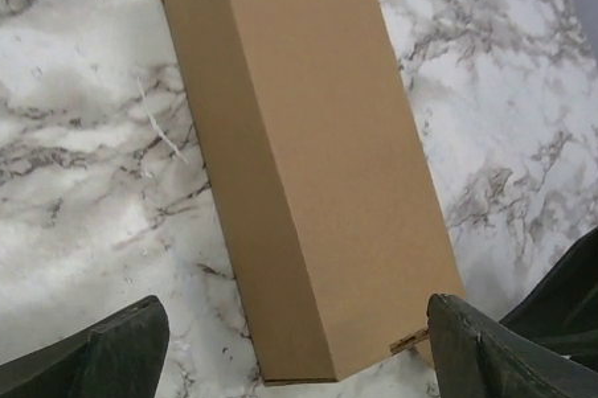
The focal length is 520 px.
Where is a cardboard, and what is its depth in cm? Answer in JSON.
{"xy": [339, 247], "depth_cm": 20.1}
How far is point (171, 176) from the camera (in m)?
0.221
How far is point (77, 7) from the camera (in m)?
0.210
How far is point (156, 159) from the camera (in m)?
0.218
